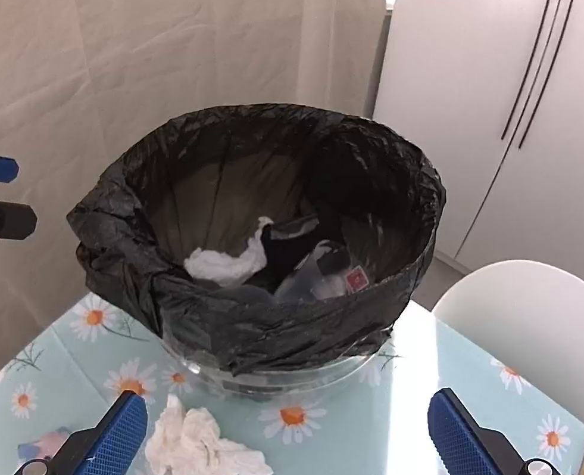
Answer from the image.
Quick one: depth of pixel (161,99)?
about 23.1 inches
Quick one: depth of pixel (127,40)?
about 18.6 inches
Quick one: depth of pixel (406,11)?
about 39.0 inches
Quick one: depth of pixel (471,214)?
about 49.2 inches
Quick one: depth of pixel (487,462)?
about 2.6 inches
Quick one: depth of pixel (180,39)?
about 21.6 inches
